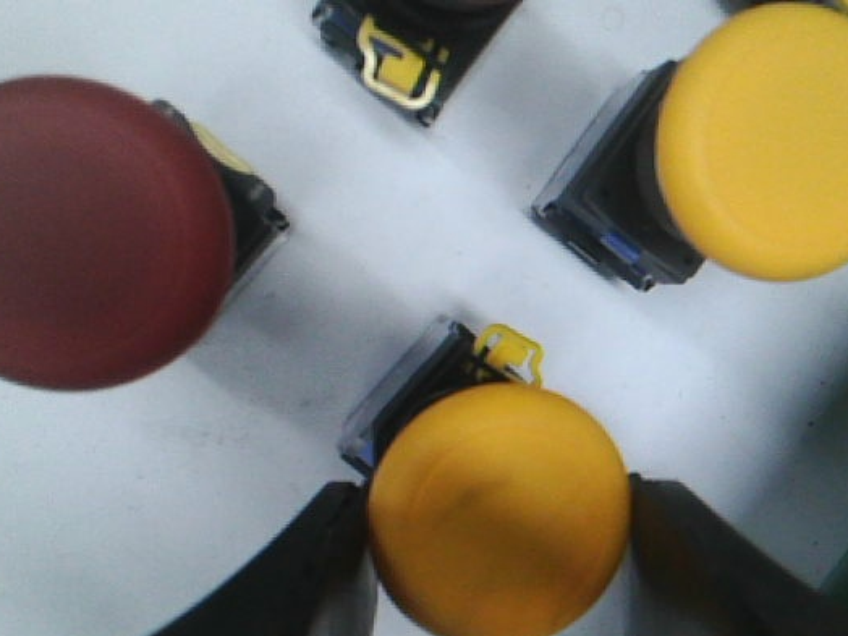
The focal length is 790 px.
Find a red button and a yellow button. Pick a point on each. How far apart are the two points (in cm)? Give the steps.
Red button: pixel (106, 235), depth ≈ 9.6 cm
Yellow button: pixel (785, 133), depth ≈ 11.0 cm
Gap across the image ≈ 8.8 cm
Depth gap = 11.0 − 9.6 = 1.4 cm
Distance = √(gap across the image² + depth gap²) = √(8.8² + 1.4²) = 8.9 cm
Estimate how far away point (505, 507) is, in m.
0.11
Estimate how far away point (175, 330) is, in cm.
9.9
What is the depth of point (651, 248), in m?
0.15
